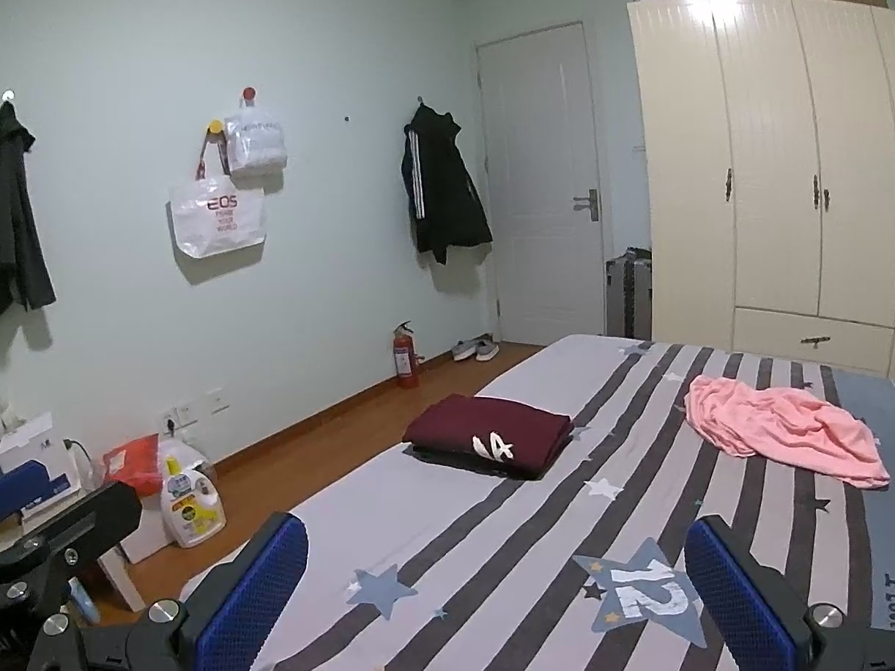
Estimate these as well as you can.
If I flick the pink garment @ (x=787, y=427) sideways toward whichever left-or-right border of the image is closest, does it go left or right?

right

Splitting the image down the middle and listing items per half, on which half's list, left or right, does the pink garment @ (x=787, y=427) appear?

right

